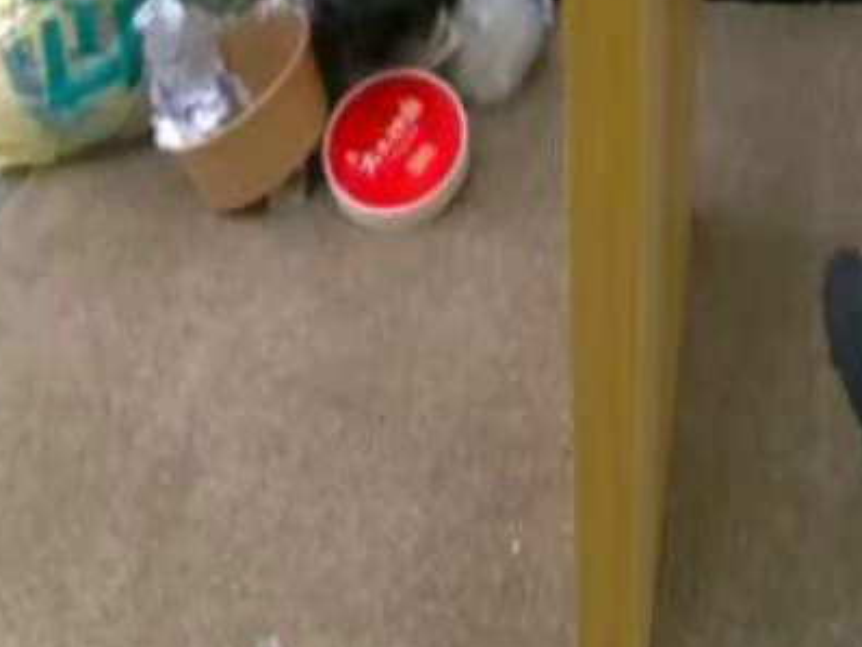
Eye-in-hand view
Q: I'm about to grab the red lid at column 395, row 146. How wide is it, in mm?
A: 116 mm
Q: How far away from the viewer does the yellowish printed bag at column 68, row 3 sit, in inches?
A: 35.2 in
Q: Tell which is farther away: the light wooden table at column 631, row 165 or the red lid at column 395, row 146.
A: the red lid
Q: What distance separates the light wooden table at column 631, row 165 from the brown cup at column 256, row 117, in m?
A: 0.505 m
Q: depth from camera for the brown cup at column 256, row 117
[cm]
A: 82.0 cm
